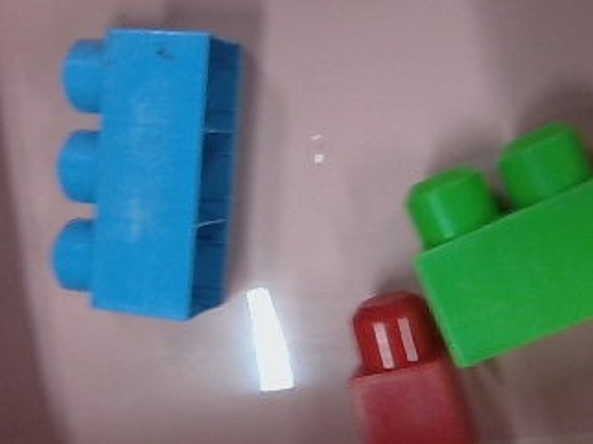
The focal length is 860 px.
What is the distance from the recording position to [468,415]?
0.292 meters

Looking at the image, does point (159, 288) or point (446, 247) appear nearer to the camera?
point (446, 247)

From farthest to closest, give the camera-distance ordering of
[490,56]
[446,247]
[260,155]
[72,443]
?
[72,443]
[260,155]
[490,56]
[446,247]

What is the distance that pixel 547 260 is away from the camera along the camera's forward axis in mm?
257

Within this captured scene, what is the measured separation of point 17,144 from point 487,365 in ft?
0.649

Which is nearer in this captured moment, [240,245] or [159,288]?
[159,288]

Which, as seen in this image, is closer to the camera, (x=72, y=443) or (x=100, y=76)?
(x=100, y=76)

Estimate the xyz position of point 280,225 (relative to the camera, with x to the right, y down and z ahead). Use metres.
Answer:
(-0.006, 0.001, 0.314)

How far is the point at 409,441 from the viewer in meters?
0.275

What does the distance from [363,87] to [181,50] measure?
6.5 cm

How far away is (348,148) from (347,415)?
0.319 ft

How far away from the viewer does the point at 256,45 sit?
0.310m

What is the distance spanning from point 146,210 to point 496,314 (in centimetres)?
11.9

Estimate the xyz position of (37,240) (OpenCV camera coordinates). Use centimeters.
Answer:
(-10.2, 0.7, 34.0)

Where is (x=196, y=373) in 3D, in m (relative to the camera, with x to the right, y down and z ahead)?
(-0.038, 0.057, 0.328)

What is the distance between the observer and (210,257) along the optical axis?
0.981 ft

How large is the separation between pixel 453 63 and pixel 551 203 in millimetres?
65

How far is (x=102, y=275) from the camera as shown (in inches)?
11.56

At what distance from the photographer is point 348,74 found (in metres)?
0.302

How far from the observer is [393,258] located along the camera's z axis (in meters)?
0.304

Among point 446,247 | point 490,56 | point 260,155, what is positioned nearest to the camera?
point 446,247

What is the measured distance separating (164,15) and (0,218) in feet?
0.343

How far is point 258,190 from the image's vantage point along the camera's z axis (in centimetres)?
31.5
